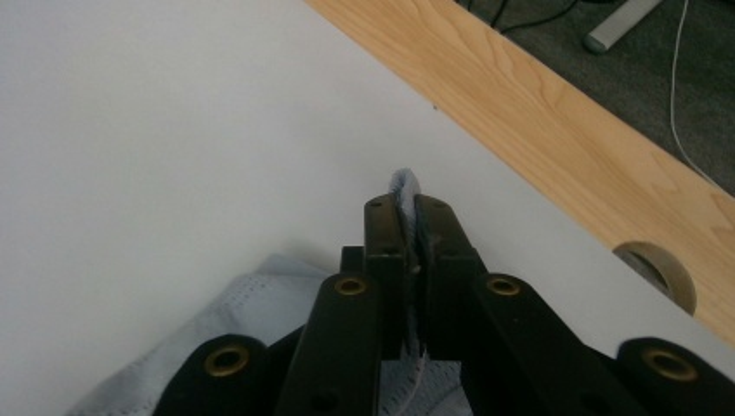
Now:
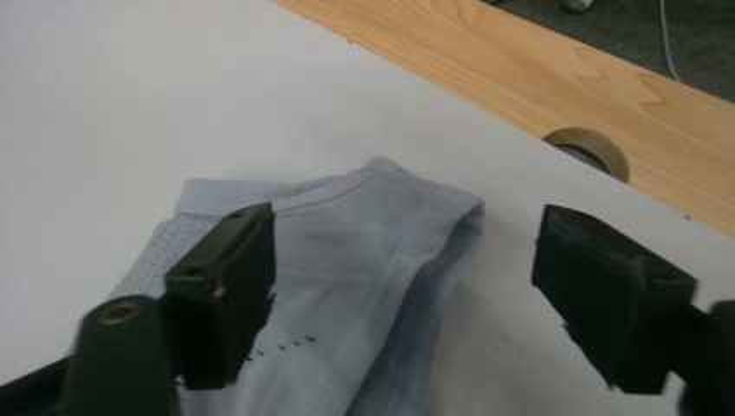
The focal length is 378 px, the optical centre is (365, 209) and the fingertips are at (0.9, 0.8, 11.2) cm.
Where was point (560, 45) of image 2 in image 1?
[638, 147]
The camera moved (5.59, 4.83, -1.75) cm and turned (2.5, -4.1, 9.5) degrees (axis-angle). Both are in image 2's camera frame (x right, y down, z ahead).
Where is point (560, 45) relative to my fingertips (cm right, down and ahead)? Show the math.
Same point in image 1: (638, 147)
Lens distortion: small
With the camera's turn undone = (638, 147) rotated by (-2.5, 4.1, -9.5) degrees = (665, 112)
Parallax in x = 665 - 560 = 105 px
Pixels from centre = 665 - 365 = 300 px
Depth = (focal length * move right - pixels from centre * move ahead) / parallax = (378 * 5.59 - 300 * (-1.75)) / 105 = (2113.02 - (-525)) / 105 = 2638.02 / 105 = 25.1 cm
Right of the camera ~ 13.1 cm
Down from the camera ~ -11.0 cm
From the fingertips = (right, down, depth) - fingertips = (13.1, -11.0, 25.1) - (0.9, 0.8, 11.2) = (12.2, -11.8, 13.9) cm
Would the fingertips close on that exact spot? no
